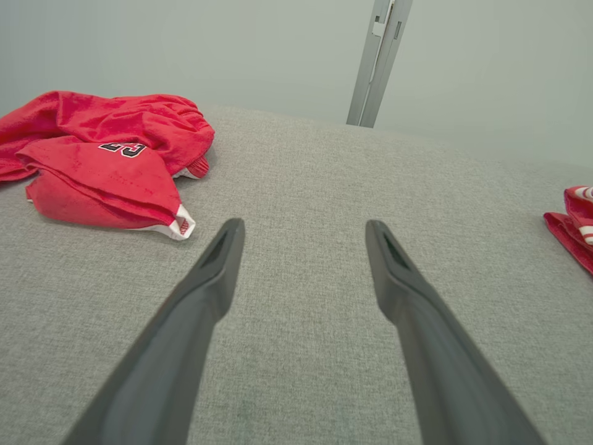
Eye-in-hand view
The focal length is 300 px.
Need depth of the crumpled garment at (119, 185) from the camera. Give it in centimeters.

21.8cm or so.

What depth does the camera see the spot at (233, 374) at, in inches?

About 6.6in from the camera.

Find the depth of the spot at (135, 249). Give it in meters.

I'd estimate 0.215m.

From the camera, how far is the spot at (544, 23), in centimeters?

It's about 61.1cm away.

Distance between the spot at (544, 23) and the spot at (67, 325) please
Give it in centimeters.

approx 94.0cm

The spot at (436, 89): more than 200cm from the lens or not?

No

